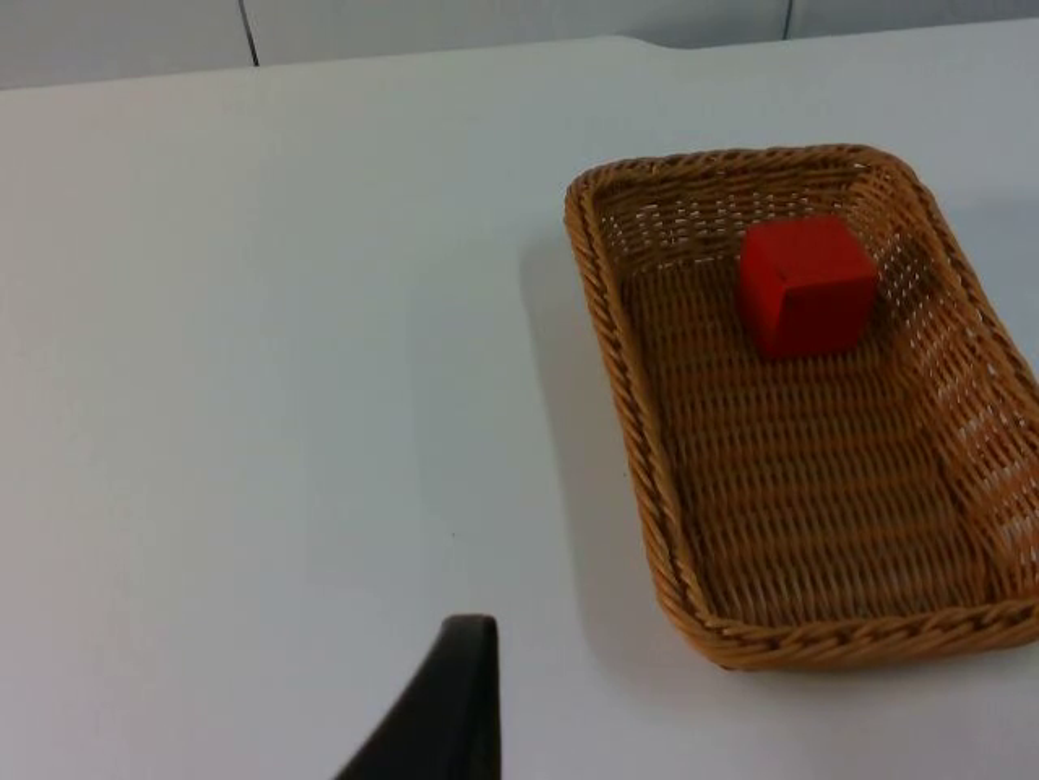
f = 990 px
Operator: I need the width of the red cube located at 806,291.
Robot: 2.7 inches
